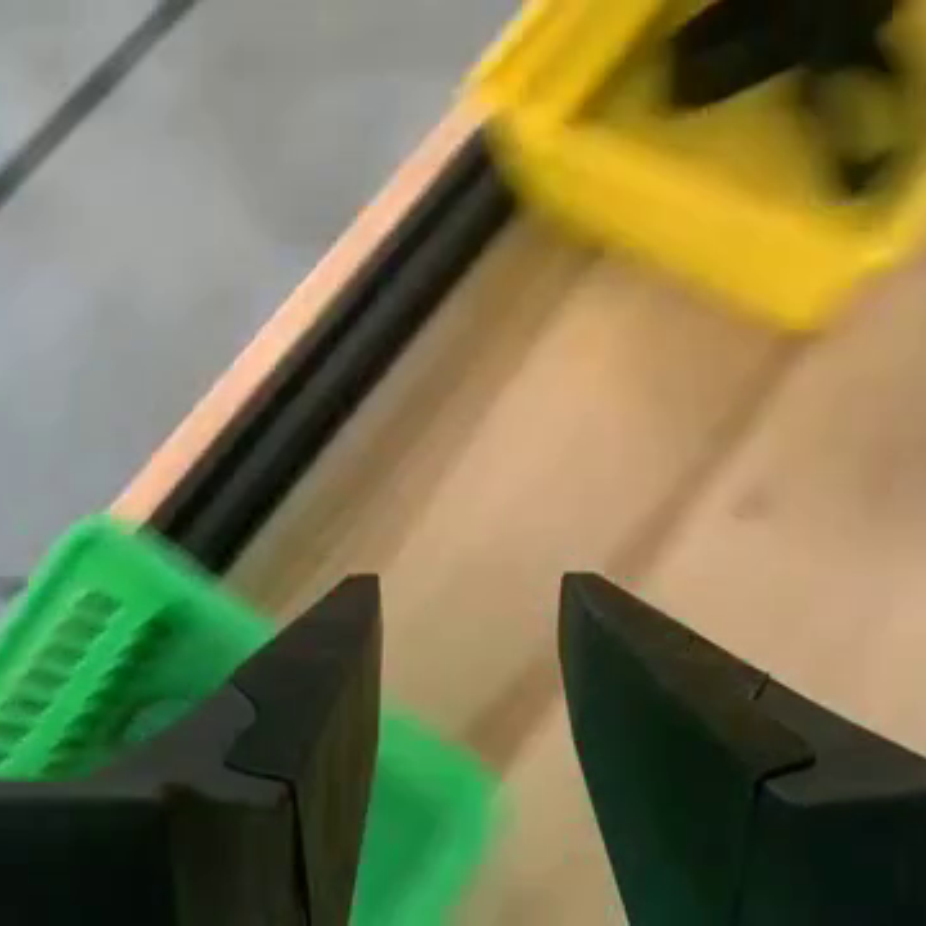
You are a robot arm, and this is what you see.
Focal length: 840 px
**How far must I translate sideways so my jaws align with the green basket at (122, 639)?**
Maybe 0.082 metres to the left.

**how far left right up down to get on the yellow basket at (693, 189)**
You'd go 0.055 metres to the right and 0.051 metres up.

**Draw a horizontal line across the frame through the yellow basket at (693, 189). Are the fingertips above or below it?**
In the frame, the fingertips are below the yellow basket at (693, 189).

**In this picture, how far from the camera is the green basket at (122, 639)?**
Approximately 0.212 metres.

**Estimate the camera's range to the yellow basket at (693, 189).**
Close to 0.189 metres.

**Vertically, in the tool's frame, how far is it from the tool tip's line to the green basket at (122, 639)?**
Moving 0.058 metres down aligns it.

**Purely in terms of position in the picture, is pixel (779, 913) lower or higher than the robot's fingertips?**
Pixel (779, 913) is lower in the picture.

